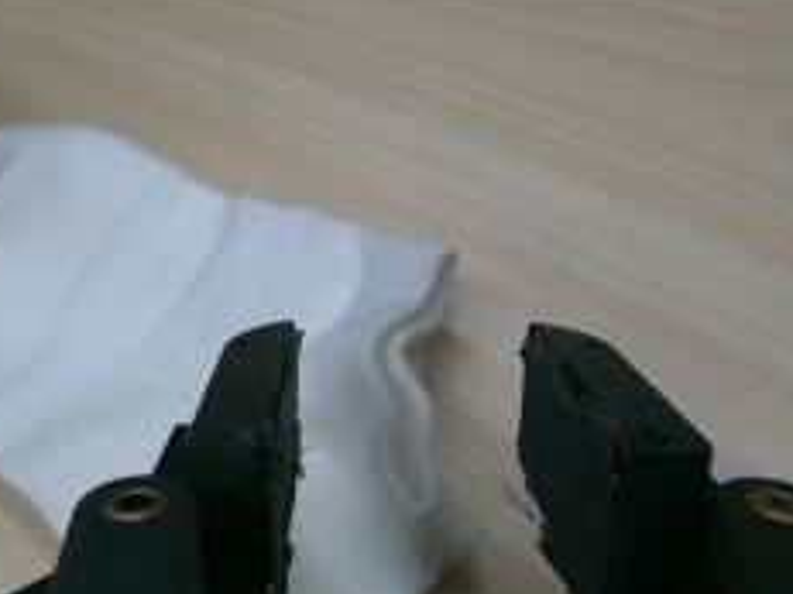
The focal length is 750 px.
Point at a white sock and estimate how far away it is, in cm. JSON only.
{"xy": [90, 269], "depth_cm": 17.7}
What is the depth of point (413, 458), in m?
0.12
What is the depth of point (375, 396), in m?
0.13
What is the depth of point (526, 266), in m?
0.16
